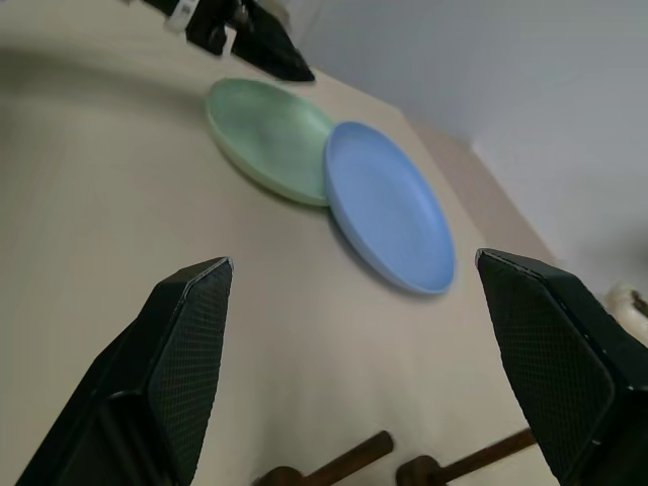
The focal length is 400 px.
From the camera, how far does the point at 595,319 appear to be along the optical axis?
6.5cm

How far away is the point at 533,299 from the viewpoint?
7.5 centimetres

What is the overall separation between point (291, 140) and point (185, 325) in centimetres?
38.4

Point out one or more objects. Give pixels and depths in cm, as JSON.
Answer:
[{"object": "green plate", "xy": [269, 137], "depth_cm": 41.0}]

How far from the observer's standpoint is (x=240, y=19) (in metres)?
0.30

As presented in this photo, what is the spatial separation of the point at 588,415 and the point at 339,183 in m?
0.35

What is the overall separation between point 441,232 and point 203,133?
0.891 ft

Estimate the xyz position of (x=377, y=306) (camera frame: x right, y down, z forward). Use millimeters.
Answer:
(48, 53, 332)

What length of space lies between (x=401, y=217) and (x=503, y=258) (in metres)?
0.36

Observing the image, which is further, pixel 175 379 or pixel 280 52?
pixel 280 52

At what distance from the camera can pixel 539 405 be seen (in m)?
0.07

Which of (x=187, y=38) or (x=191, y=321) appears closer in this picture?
(x=191, y=321)

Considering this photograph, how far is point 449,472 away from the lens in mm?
228

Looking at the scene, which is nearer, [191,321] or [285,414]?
[191,321]

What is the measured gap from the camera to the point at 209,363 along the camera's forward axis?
8.3 centimetres

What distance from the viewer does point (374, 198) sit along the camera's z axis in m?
0.43

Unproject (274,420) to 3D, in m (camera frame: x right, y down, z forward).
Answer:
(-0.025, 0.100, 0.223)

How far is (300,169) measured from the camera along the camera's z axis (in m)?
0.40
